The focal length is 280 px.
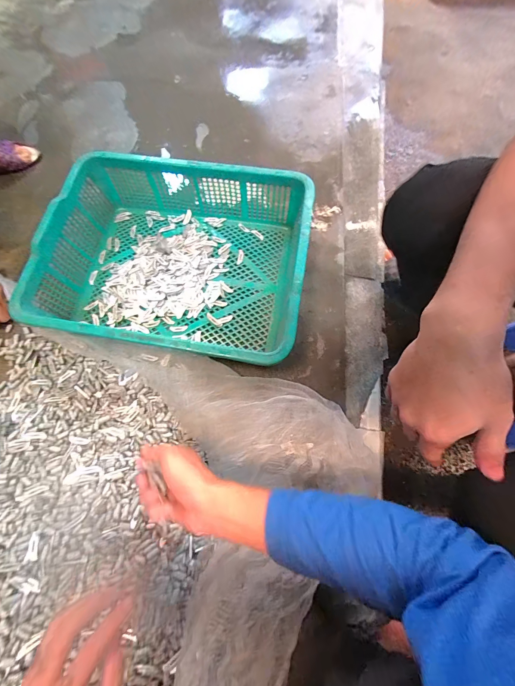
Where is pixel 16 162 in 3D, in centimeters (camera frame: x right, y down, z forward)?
(-60.1, -45.1, 68.7)

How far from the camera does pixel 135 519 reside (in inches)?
16.65

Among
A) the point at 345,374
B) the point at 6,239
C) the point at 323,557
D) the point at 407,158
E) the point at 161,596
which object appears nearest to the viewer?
the point at 323,557

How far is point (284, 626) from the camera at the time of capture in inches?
14.91

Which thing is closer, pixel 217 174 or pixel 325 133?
pixel 217 174

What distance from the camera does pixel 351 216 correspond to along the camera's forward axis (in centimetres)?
64.4

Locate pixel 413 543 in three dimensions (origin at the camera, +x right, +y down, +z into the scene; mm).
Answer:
(118, 151, 217)

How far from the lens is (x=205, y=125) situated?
28.54 inches

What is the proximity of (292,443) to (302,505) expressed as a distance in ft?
0.42

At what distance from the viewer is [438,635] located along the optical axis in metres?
0.16

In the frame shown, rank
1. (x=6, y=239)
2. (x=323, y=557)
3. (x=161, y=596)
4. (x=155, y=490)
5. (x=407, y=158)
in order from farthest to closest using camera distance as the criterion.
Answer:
1. (x=407, y=158)
2. (x=6, y=239)
3. (x=161, y=596)
4. (x=155, y=490)
5. (x=323, y=557)

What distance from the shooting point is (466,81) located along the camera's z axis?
95.4cm

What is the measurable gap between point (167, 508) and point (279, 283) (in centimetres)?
44.3

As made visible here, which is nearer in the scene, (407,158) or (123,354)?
(123,354)

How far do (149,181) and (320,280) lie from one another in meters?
0.42

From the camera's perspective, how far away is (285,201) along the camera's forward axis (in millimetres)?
587

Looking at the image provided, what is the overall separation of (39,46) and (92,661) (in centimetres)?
141.0

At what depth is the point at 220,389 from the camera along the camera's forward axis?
0.45 m

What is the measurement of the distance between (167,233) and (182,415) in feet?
1.33

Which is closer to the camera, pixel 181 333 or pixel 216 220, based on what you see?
pixel 181 333

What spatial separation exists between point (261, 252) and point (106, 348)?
37.2 cm

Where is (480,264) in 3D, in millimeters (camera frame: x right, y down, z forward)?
(172, -61, 220)

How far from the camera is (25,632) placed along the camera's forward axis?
1.221 ft
